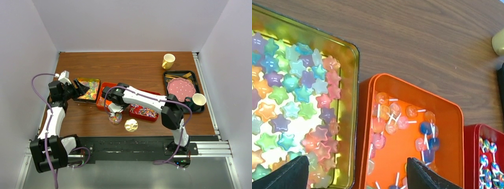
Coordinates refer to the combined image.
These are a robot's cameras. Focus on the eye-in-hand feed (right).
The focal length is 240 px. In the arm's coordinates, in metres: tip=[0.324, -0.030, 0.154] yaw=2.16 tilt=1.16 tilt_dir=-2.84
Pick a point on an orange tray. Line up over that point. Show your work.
Orange tray: pixel (444, 158)
Spot straight below the gripper: (291, 169)
Error right in the image ≈ 0.248 m
Error up in the image ≈ 0.024 m
Image right, in the arm's axes = (cos(yaw), sin(yaw)) = (cos(2.16), sin(2.16)) = (-0.556, 0.831)
Image up, in the arm's axes = (-sin(yaw), cos(yaw)) = (-0.831, -0.556)
Move = error right × image right + error up × image up = 0.248 × (-0.556, 0.831) + 0.024 × (-0.831, -0.556) = (-0.158, 0.193) m
Target = tip + move = (0.324, -0.030) + (-0.158, 0.193) = (0.166, 0.163) m
Length of the move = √((-0.158)² + 0.193²) = 0.249 m
Lined up to begin with (within 0.02 m)? 0.249 ≥ 0.02, so no
